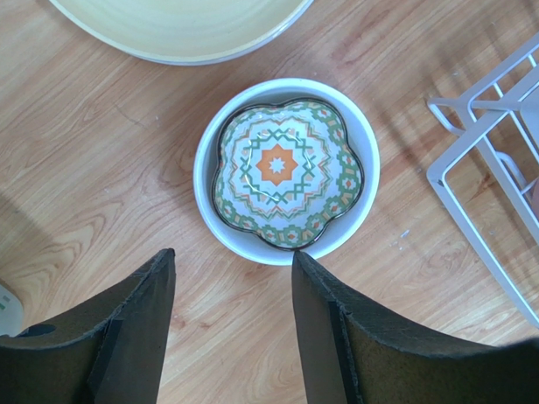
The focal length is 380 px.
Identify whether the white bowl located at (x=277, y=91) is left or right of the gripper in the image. right
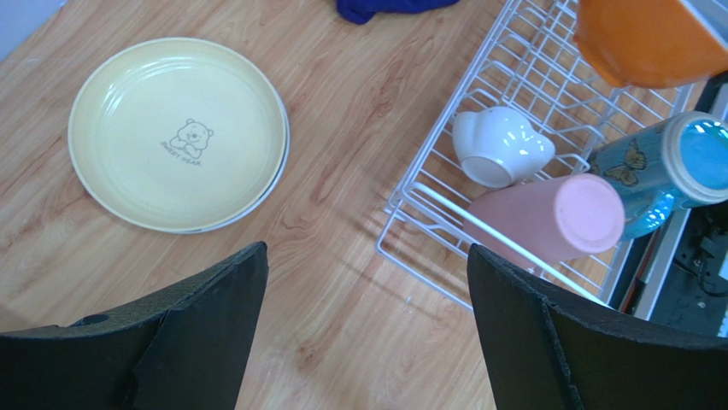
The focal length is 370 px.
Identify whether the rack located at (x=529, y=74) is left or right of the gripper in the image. right
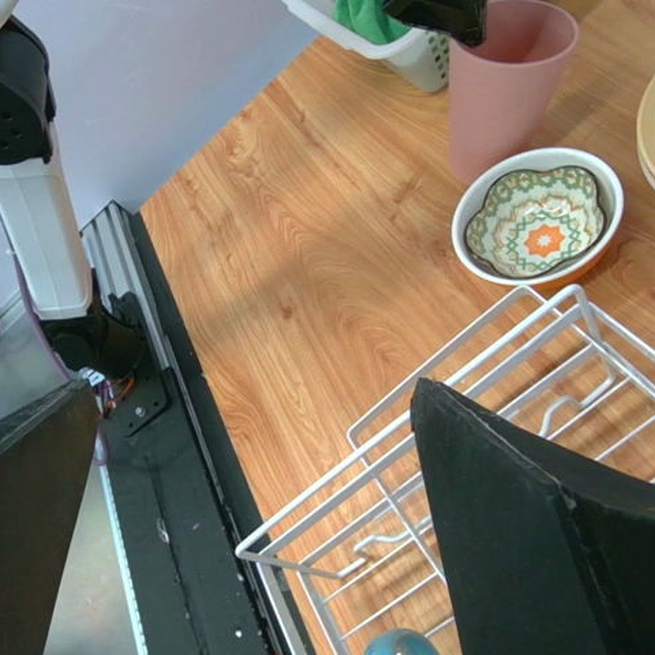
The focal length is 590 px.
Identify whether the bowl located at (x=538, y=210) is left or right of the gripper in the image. right
